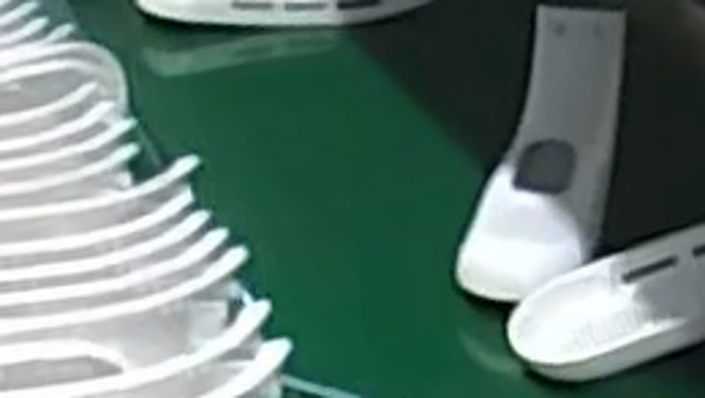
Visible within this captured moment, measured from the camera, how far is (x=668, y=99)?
5.298 feet

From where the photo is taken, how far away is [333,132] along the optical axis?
3.295 ft

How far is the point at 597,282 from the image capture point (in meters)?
0.659

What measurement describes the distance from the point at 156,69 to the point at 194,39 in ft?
0.089

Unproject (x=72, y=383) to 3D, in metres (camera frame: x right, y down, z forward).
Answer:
(-0.082, 0.054, 0.530)

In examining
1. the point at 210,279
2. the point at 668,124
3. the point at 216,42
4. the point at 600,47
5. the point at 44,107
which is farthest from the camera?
the point at 668,124

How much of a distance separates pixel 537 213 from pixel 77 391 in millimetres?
244

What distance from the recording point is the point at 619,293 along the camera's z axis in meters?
0.657

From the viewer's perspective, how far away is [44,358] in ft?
1.796

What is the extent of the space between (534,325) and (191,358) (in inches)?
6.07

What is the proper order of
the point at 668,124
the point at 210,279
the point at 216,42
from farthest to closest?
1. the point at 668,124
2. the point at 216,42
3. the point at 210,279

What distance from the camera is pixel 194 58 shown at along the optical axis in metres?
0.984

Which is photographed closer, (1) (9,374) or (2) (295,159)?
(1) (9,374)

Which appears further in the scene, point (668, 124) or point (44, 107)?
point (668, 124)

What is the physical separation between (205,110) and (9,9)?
0.174 metres

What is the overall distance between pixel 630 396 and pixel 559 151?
14.5cm

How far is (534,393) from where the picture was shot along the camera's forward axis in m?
0.663

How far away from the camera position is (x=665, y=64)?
1.603m

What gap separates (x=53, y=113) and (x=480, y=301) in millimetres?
194

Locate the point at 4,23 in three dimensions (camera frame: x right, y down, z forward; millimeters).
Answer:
(-161, -82, 836)

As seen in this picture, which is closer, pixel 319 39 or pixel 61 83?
pixel 61 83

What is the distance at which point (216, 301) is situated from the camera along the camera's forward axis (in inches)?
23.50

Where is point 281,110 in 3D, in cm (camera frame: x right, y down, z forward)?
(-4.0, -5.0, 100.3)
